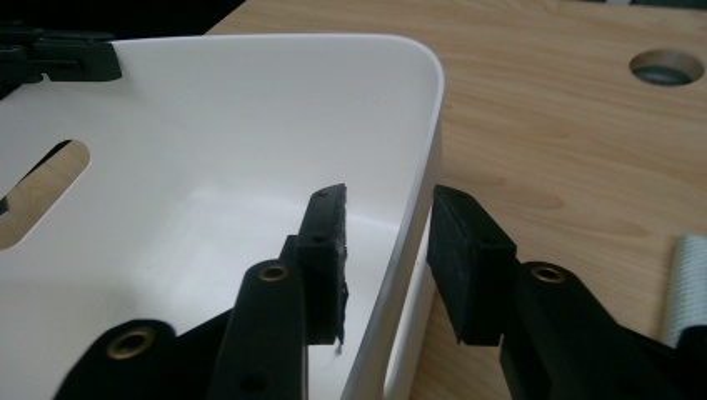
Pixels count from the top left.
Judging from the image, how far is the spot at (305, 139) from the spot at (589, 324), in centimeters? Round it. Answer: It's about 19 cm.
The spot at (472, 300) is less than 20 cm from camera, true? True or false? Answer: true
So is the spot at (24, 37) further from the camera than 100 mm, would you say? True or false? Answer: true
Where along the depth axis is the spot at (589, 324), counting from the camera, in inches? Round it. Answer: Looks like 2 in.
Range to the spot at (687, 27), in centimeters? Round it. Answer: Around 32 cm.
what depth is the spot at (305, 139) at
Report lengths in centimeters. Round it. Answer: The camera is 23 cm from the spot at (305, 139).
